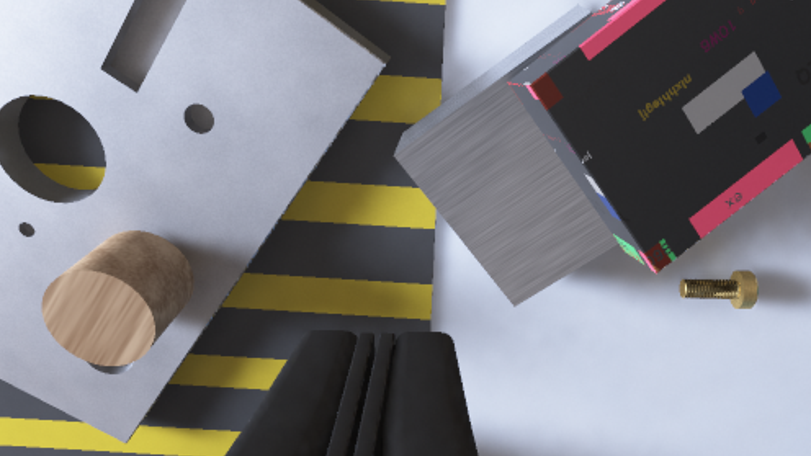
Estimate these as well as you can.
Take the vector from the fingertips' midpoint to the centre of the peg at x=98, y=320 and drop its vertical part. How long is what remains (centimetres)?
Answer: 13
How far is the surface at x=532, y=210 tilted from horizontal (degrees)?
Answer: 0
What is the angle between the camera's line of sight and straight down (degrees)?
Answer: 24
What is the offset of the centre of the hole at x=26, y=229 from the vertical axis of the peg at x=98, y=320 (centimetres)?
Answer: 4
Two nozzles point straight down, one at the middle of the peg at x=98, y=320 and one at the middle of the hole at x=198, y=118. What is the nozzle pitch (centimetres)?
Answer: 7
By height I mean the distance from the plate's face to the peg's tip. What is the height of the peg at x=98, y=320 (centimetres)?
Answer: 3
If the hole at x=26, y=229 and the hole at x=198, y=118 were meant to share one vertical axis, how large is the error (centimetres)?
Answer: 8
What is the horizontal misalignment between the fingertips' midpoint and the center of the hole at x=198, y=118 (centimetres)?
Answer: 8
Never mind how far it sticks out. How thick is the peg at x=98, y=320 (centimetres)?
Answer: 4
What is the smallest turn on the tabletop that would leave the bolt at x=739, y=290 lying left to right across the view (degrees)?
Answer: 1
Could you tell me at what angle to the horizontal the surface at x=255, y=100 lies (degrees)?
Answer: 0
